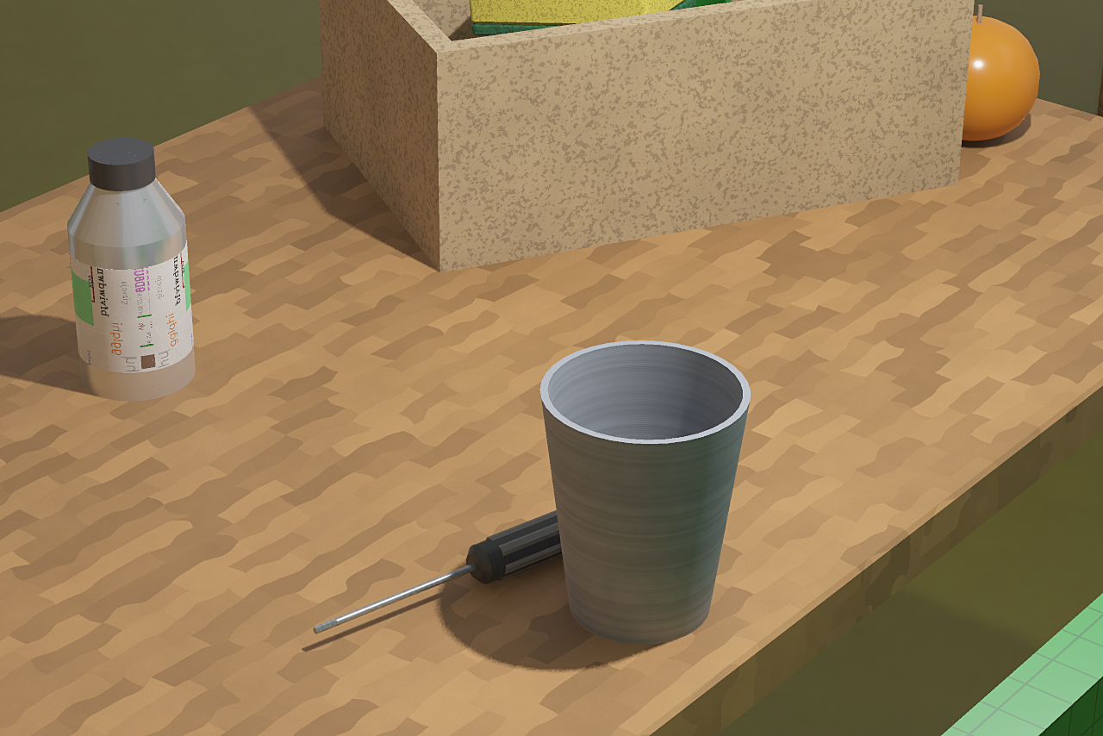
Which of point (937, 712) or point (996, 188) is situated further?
point (937, 712)

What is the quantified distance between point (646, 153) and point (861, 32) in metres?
0.130

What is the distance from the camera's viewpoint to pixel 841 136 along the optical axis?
1393 millimetres

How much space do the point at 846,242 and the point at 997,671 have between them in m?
1.110

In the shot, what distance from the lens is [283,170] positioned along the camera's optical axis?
4.749 feet

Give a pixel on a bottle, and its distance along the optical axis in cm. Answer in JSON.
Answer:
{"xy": [130, 277], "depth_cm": 119.1}

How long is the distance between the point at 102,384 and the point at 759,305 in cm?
32.7

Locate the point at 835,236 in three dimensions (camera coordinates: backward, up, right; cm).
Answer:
(-137.9, 6.9, 14.9)

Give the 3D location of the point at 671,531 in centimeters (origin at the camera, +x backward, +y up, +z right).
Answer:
(-101.9, -6.3, 4.7)

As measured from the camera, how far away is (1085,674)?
2.375 ft

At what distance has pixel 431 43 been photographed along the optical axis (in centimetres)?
129.2

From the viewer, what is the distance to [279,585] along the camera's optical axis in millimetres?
1087

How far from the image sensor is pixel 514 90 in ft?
4.287

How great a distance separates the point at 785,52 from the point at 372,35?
0.709ft

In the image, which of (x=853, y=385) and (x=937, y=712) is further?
(x=937, y=712)

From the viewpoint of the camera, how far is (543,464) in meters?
1.174

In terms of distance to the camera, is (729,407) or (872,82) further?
(872,82)

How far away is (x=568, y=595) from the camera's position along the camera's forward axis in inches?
42.07
